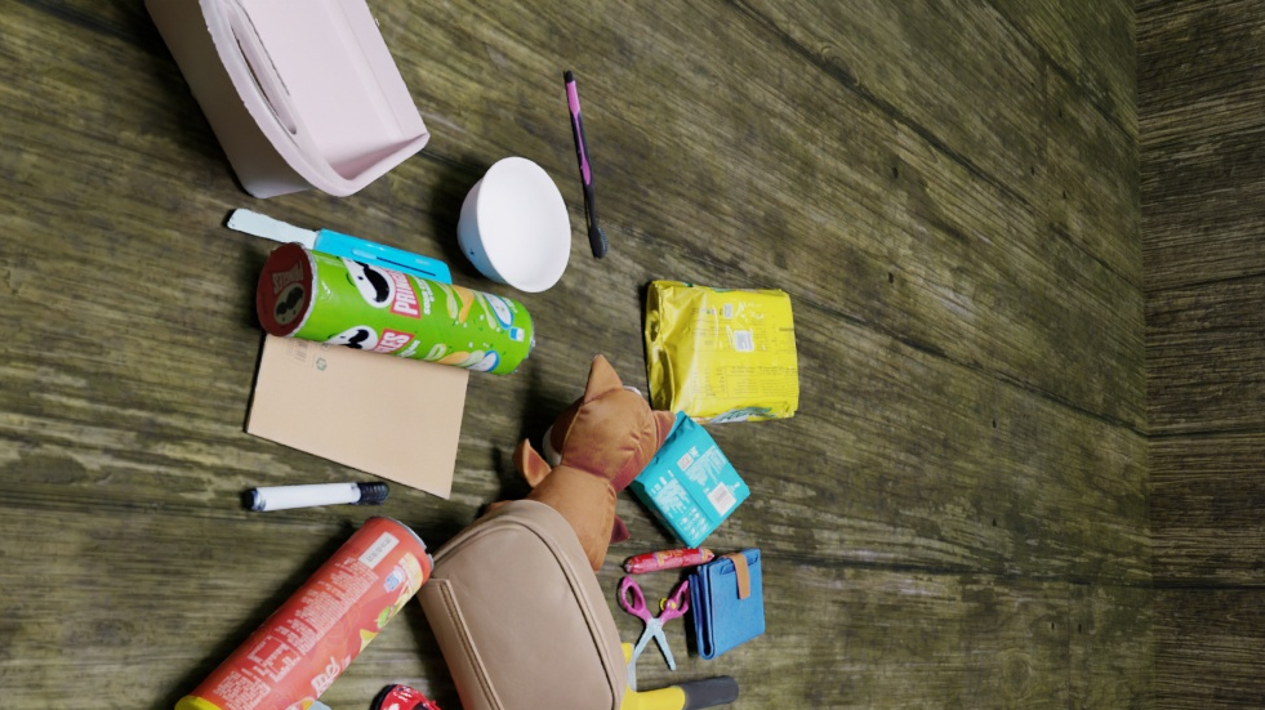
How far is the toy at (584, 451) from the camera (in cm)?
109.0
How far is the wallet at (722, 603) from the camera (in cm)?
132.0
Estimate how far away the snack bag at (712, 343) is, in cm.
132.2
